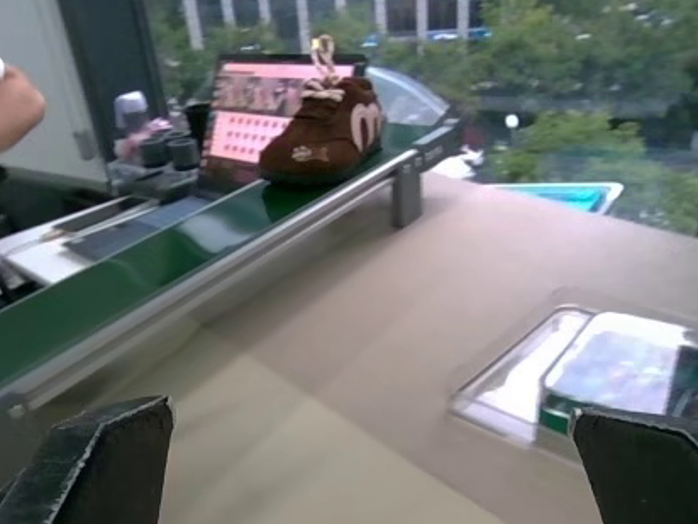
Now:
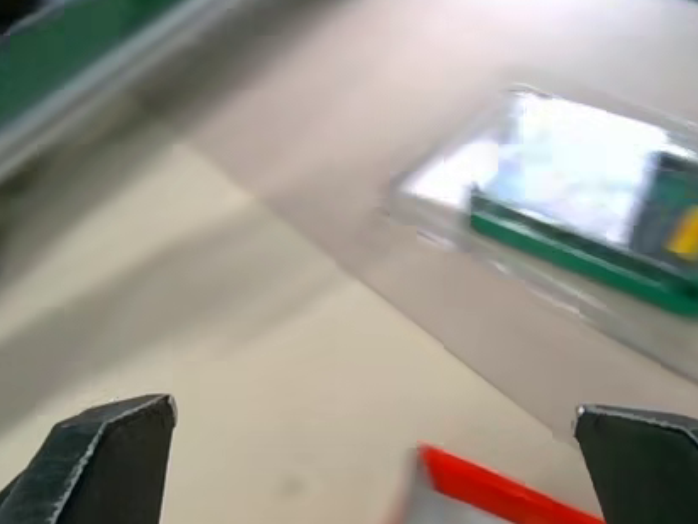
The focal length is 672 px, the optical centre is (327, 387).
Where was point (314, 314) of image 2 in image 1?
[396, 516]
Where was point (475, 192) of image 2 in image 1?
[550, 393]
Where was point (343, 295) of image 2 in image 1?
[424, 497]
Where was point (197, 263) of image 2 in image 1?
[267, 467]
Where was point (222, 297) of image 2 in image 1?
[296, 500]
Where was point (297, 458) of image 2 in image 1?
out of view
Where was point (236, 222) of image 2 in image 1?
[305, 429]
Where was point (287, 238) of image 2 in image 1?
[358, 442]
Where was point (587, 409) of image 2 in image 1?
on the gripper
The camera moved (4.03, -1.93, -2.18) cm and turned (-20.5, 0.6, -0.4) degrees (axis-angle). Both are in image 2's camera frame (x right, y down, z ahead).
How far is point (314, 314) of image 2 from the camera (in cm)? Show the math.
Match in image 1: (396, 516)
Lens distortion: small
Corrected for the turn = (396, 516) rotated by (20.5, -0.6, 0.4) degrees = (389, 273)
Parallax in x = 389 - 314 = 75 px
Pixels from centre = 389 - 327 = 62 px
Depth = (focal length · move right - pixels from centre · move ahead) / parallax = (672 · 4.03 - 62 · (-2.18)) / 75 = (2708.16 - (-135.16)) / 75 = 2843.32 / 75 = 37.9 cm
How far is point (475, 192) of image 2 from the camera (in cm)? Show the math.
Match in image 1: (550, 393)
Lens distortion: small
Corrected for the turn = (550, 393) rotated by (20.5, -0.6, 0.4) degrees = (557, 145)
Parallax in x = 557 - 475 = 82 px
Pixels from centre = 557 - 327 = 230 px
Depth = (focal length · move right - pixels from centre · move ahead) / parallax = (672 · 4.03 - 230 · (-2.18)) / 82 = (2708.16 - (-501.4)) / 82 = 3209.56 / 82 = 39.1 cm
